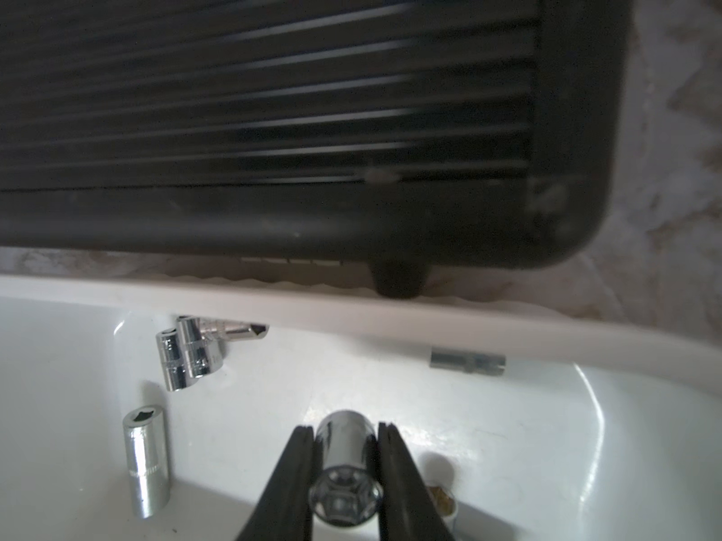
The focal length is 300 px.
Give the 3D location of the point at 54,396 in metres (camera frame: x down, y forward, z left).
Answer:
(0.052, 0.127, 0.135)

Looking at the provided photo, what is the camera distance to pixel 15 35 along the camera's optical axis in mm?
71

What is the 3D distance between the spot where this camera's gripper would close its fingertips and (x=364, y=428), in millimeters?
16

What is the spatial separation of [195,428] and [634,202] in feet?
0.659

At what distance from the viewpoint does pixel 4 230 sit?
0.081 metres

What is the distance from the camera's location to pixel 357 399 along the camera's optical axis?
0.421 ft

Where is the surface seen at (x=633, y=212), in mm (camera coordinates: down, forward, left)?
(-17, 100, -85)

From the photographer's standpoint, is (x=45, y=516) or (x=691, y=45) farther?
(x=45, y=516)

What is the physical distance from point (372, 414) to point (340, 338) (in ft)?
0.108

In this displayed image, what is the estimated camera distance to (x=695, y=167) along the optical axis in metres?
0.095

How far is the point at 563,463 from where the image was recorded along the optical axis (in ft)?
0.373

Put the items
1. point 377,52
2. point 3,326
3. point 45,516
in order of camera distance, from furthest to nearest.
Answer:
point 45,516 > point 3,326 > point 377,52

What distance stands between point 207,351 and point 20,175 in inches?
3.21

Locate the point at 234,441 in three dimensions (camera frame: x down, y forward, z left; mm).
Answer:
(78, 147, 62)

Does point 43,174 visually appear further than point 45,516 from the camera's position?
No

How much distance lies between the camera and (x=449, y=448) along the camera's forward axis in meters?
0.123

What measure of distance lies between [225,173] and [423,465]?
0.412 ft

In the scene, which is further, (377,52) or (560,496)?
(560,496)

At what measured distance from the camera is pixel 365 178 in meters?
0.055

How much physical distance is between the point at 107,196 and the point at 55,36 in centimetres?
3.7

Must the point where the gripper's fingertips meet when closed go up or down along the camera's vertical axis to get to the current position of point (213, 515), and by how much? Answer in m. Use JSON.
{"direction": "down", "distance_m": 0.070}

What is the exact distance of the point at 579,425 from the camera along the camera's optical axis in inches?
4.35

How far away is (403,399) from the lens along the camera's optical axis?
0.406 ft

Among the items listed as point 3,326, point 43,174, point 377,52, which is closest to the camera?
point 377,52

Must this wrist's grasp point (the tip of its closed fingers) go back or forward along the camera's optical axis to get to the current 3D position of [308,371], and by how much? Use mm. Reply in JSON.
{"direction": "forward", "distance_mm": 36}

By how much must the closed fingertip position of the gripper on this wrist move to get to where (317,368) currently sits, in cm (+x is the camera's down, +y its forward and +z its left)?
(-1.1, 3.5, 1.5)

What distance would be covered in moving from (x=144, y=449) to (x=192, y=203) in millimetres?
143
